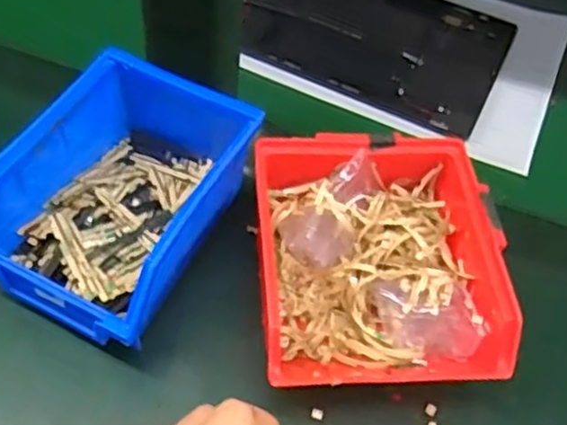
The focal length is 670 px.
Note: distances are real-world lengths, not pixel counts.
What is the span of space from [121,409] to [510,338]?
198mm

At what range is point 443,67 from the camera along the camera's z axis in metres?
0.53

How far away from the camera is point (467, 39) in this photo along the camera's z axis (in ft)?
1.83

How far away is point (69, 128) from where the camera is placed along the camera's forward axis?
1.226 feet

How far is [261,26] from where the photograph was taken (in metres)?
0.54

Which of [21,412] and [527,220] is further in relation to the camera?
[527,220]

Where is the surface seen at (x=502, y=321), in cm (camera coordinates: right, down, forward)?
(10.6, 5.2, 33.0)

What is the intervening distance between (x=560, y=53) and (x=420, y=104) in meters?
0.14

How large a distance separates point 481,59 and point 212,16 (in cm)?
26.6

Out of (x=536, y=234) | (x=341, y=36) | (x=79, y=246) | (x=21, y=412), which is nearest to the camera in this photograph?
(x=21, y=412)

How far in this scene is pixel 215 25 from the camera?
36.7 centimetres

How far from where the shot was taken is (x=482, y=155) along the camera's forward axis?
47.9 centimetres

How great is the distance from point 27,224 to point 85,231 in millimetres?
32

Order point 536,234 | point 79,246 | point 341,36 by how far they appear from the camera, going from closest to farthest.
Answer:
1. point 79,246
2. point 536,234
3. point 341,36

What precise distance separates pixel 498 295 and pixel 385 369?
0.219ft

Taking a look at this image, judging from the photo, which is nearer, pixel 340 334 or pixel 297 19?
pixel 340 334

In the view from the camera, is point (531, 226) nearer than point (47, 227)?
No

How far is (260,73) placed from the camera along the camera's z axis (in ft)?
1.56

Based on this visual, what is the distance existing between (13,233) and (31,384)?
8.2 cm

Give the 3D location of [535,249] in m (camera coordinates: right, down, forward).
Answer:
(0.155, 0.022, 0.419)

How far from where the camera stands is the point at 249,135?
36.3 centimetres

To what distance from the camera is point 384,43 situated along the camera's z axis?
545mm

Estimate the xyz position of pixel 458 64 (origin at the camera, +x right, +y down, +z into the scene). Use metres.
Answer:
(0.139, -0.118, 0.533)
